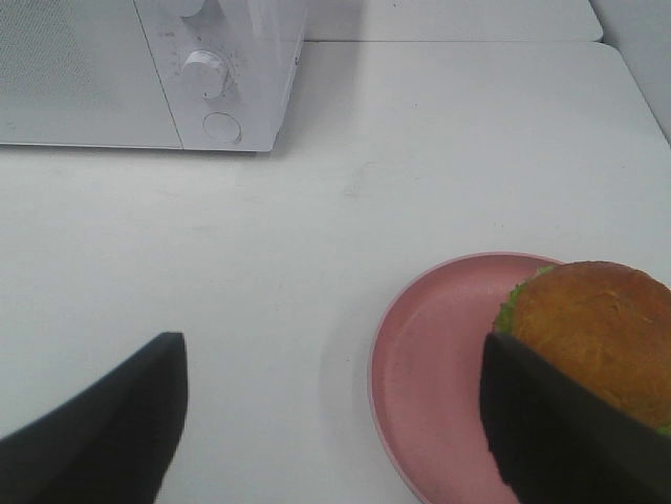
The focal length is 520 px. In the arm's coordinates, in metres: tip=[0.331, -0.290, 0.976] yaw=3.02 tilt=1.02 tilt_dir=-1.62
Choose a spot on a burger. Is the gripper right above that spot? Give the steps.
Burger: pixel (597, 330)
Spot straight below the gripper: below the picture
Error right in the picture ≈ 0.128 m
Error up in the picture ≈ 0.080 m
Picture right, in the arm's axes = (cos(yaw), sin(yaw)) = (cos(3.02), sin(3.02)) = (-0.993, 0.121)
Picture up, in the arm's axes = (-sin(yaw), cos(yaw)) = (-0.121, -0.993)
Move = error right * picture right + error up * picture up = 0.128 * (-0.993, 0.121) + 0.080 * (-0.121, -0.993) = (-0.137, -0.064) m
New position = tip + move = (0.331, -0.290) + (-0.137, -0.064) = (0.194, -0.354) m
Length of the move = sqrt((-0.137)^2 + (-0.064)^2) = 0.151 m
Lined up (within 0.02 m)? 0.151 >= 0.02, so no
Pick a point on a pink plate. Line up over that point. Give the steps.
Pink plate: pixel (435, 368)
Spot straight below the gripper: below the picture
Error right in the picture ≈ 0.052 m
Error up in the picture ≈ 0.101 m
Picture right, in the arm's axes = (cos(yaw), sin(yaw)) = (cos(3.02), sin(3.02)) = (-0.993, 0.121)
Picture up, in the arm's axes = (-sin(yaw), cos(yaw)) = (-0.121, -0.993)
Move = error right * picture right + error up * picture up = 0.052 * (-0.993, 0.121) + 0.101 * (-0.121, -0.993) = (-0.064, -0.094) m
New position = tip + move = (0.331, -0.290) + (-0.064, -0.094) = (0.267, -0.384) m
Length of the move = sqrt((-0.064)^2 + (-0.094)^2) = 0.114 m
Already lined up (within 0.02 m)? 0.114 >= 0.02, so no
